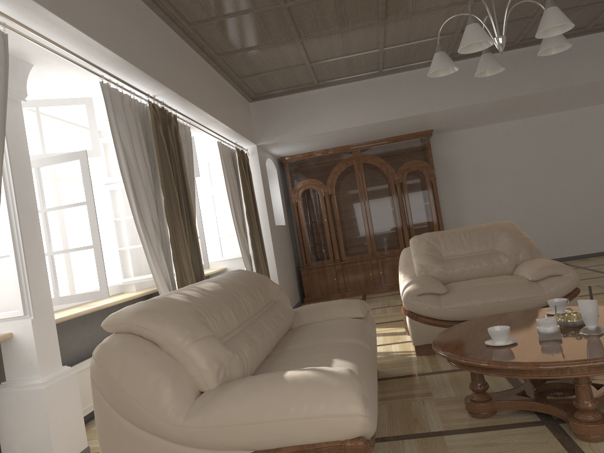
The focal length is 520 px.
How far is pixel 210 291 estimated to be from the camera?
8.65 ft

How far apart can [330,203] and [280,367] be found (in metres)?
5.74

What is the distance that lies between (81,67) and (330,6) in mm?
2204

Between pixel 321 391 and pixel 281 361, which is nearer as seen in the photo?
pixel 321 391

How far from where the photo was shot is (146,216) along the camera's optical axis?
3555 mm

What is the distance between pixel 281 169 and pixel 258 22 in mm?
4069

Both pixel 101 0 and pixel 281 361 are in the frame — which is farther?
pixel 101 0

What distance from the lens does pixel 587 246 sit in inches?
318

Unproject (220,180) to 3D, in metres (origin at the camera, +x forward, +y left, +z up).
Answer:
(6.83, 1.06, 0.60)

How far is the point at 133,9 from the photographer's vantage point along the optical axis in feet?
11.4

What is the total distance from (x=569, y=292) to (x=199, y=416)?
3.07 m

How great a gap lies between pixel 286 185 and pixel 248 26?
14.1ft

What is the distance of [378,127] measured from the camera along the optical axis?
6937 millimetres

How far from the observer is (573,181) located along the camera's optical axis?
8103 mm

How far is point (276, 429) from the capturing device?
1.80m

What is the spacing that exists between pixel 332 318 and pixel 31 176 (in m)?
2.05

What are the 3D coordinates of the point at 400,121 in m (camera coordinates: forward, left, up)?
(6.73, -1.27, 1.35)

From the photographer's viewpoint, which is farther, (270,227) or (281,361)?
(270,227)

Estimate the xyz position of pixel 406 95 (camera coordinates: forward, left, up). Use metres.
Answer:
(6.49, -1.30, 1.62)

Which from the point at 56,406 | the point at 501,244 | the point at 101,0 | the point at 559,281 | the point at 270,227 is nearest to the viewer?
the point at 56,406

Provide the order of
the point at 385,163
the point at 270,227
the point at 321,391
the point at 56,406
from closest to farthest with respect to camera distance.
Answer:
the point at 321,391, the point at 56,406, the point at 270,227, the point at 385,163

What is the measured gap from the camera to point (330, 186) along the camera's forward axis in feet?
26.5

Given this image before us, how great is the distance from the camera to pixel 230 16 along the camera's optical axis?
4.20m
